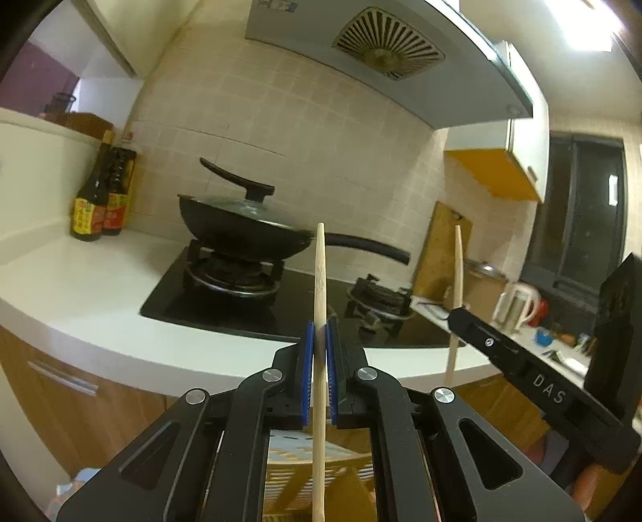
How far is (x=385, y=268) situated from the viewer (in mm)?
1031

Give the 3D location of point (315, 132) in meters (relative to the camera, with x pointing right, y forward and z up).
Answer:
(-0.020, 0.775, 0.469)

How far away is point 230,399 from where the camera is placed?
0.066 meters

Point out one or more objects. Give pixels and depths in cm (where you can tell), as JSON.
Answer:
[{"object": "kettle", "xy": [518, 305], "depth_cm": 82.5}, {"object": "woven utensil basket", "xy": [289, 482]}, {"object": "wooden chopstick", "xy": [319, 281], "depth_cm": 15.1}]

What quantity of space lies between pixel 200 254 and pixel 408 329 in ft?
1.735

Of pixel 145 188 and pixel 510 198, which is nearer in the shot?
pixel 145 188

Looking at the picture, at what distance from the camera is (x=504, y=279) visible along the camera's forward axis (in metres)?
0.804

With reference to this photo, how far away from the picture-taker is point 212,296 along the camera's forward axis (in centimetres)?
41.3

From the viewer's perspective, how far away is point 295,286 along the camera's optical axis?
2.069 ft

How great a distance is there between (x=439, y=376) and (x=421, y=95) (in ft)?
3.069

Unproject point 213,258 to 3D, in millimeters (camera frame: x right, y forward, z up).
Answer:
(-238, 512, 19)

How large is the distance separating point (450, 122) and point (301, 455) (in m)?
1.181

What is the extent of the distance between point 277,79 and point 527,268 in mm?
1730

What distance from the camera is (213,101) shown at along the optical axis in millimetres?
622

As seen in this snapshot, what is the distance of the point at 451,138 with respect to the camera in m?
0.935

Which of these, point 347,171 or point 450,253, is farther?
point 450,253

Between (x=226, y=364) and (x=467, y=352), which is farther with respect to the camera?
(x=467, y=352)

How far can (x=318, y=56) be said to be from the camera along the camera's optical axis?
654mm
